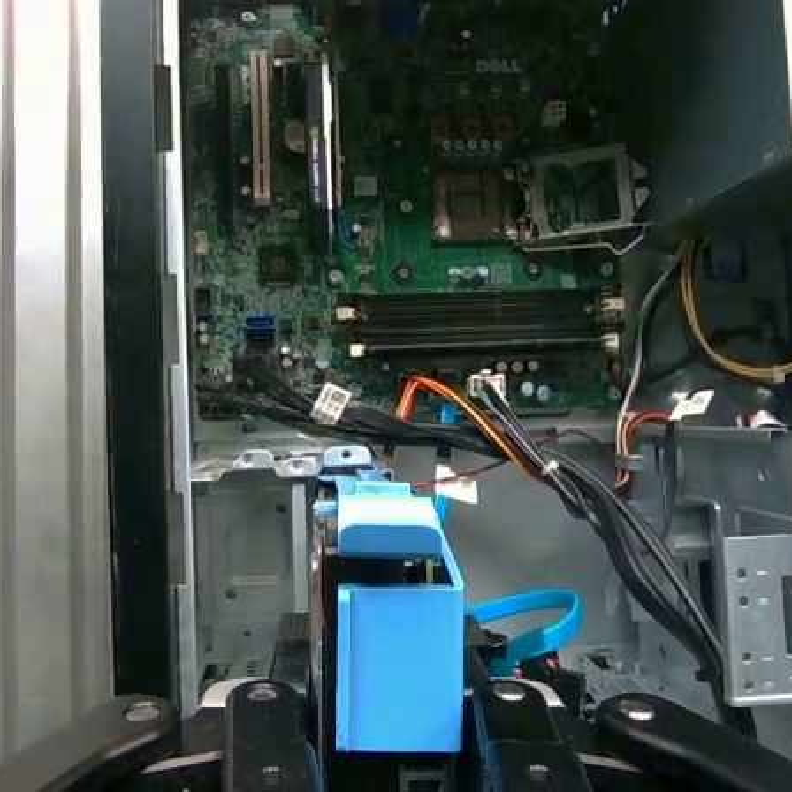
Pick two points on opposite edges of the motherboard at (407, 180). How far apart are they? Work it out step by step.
True size ≈ 23.1 cm
Edges: (394, 399), (419, 6)
Size in the image = √((419 − 394)² + (399 − 6)²) = 394 px
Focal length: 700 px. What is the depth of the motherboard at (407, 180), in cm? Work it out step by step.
Depth = focal length × true size ÷ size in the image = 700 × 23.1 ÷ 394 = 41.0 cm
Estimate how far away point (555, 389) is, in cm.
40.4
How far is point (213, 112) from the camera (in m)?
0.409
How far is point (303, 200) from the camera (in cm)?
40.9
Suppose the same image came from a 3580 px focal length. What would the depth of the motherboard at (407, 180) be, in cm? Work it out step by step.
Depth = focal length × true size ÷ size in the image = 3580 × 23.1 ÷ 394 = 209.9 cm
